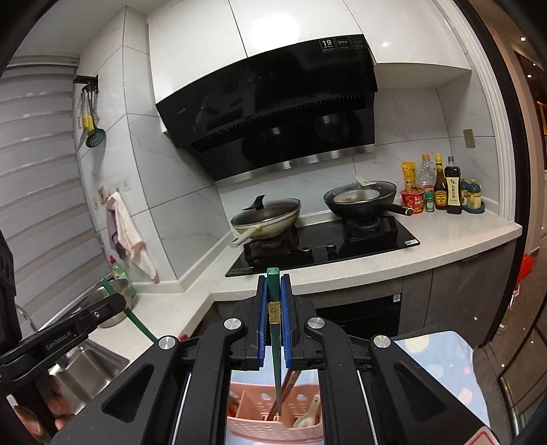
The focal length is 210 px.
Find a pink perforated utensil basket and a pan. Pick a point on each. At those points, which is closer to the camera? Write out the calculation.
Pink perforated utensil basket: pixel (255, 399), depth ~ 26.8 cm
Pan: pixel (263, 220), depth ~ 82.2 cm
Compare the depths: 26.8 < 82.2
Closer to the camera: pink perforated utensil basket
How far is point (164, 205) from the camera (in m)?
0.77
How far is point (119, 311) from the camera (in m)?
0.15
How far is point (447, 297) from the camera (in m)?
0.57
